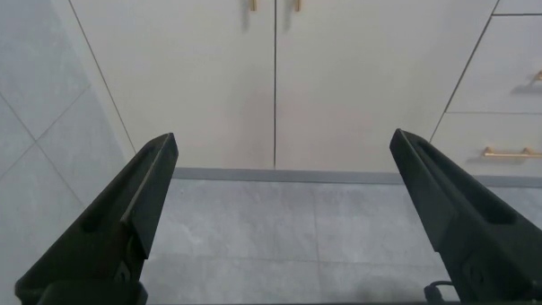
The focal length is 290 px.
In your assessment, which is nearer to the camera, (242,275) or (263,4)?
(263,4)

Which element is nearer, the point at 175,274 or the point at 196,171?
the point at 175,274

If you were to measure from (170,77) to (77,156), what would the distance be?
0.910ft

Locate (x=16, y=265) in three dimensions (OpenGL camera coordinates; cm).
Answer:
(-44.8, -19.8, -49.7)

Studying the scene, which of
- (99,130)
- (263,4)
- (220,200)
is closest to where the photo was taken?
(263,4)

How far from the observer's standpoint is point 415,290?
76.2 centimetres

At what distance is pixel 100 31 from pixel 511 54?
0.883 m

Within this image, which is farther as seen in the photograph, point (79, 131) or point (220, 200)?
point (220, 200)

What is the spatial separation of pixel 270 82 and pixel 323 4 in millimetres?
204

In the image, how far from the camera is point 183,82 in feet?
2.274

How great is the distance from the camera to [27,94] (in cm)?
51.1

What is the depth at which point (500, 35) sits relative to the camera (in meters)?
0.607

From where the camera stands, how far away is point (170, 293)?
0.748 metres

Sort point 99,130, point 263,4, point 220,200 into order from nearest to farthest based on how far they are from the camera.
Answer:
point 263,4 < point 99,130 < point 220,200

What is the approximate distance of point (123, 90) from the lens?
0.711m

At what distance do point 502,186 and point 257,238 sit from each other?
843 mm

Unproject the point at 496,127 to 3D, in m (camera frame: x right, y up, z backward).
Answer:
(0.601, 0.066, -0.784)

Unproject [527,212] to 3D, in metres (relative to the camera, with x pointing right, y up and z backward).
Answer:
(0.817, -0.191, -0.939)

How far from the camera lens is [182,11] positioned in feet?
1.899

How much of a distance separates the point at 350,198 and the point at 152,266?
64.1 cm

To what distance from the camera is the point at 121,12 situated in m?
0.581

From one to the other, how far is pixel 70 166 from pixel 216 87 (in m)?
0.371

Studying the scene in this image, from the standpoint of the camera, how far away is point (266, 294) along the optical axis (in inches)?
29.55
